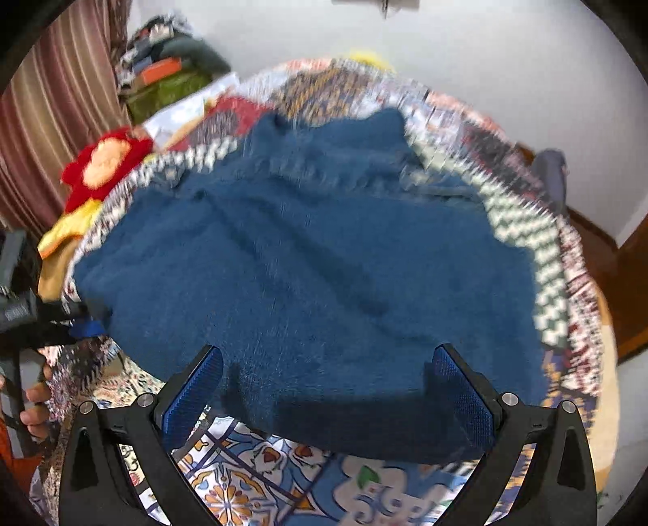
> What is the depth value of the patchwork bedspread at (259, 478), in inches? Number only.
4.5
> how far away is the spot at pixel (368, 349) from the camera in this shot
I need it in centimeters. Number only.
14.9
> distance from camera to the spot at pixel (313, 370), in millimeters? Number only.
142
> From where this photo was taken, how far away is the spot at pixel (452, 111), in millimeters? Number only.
410
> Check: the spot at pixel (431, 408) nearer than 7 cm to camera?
nope
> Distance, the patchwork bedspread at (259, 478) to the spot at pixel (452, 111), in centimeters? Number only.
64.9
